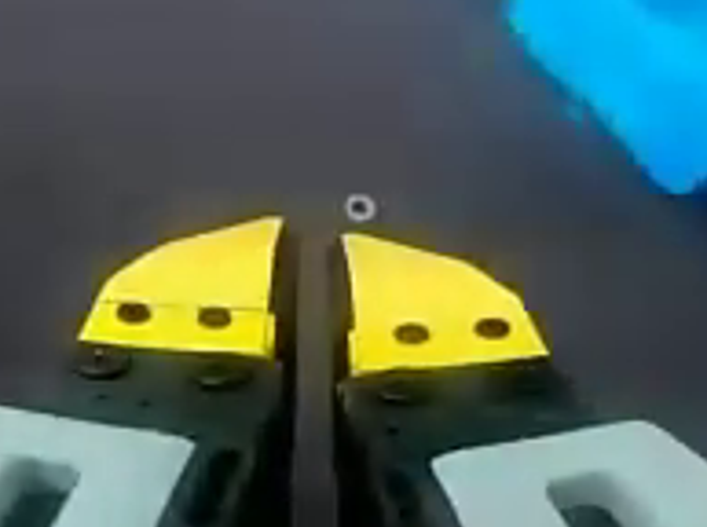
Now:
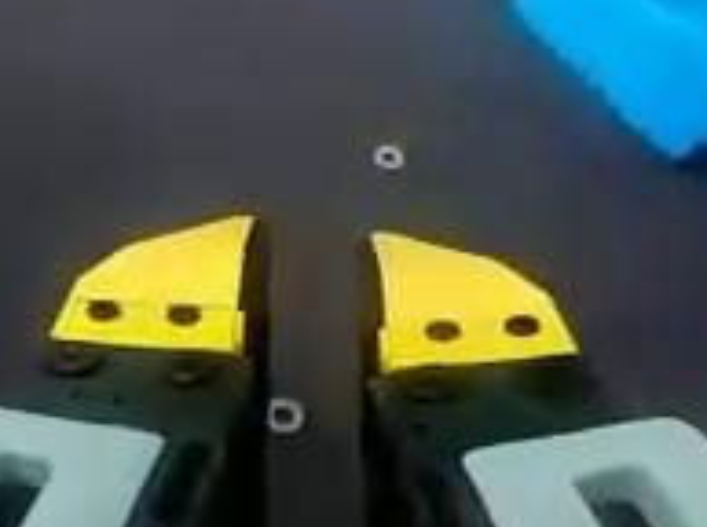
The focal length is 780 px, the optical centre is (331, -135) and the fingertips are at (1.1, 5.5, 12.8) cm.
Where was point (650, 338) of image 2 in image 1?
[638, 370]
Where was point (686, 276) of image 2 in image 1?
[683, 331]
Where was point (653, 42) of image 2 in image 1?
[660, 63]
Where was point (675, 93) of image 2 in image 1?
[682, 122]
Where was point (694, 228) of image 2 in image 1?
[698, 274]
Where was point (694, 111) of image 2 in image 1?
[701, 143]
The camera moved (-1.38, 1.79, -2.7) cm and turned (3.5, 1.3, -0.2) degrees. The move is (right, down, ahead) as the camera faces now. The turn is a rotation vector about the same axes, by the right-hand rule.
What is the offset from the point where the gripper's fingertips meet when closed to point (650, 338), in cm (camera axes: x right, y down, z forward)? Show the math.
Match in image 1: (638, 370)
Lens distortion: too large to triangulate
Estimated depth ≈ 18.8 cm
Right of the camera ≈ 9.6 cm
Down from the camera ≈ 14.2 cm
Offset = (right, down, depth) − fingertips = (9.6, 14.2, 18.8) − (1.1, 5.5, 12.8) = (8.5, 8.7, 6.0) cm
Would the fingertips close on that exact spot? no
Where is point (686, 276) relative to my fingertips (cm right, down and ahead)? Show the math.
Match in image 1: (683, 331)
Lens distortion: too large to triangulate
Estimated depth ≈ 21.2 cm
Right of the camera ≈ 11.7 cm
Down from the camera ≈ 13.6 cm
Offset = (right, down, depth) − fingertips = (11.7, 13.6, 21.2) − (1.1, 5.5, 12.8) = (10.6, 8.1, 8.4) cm
Would the fingertips close on that exact spot? no
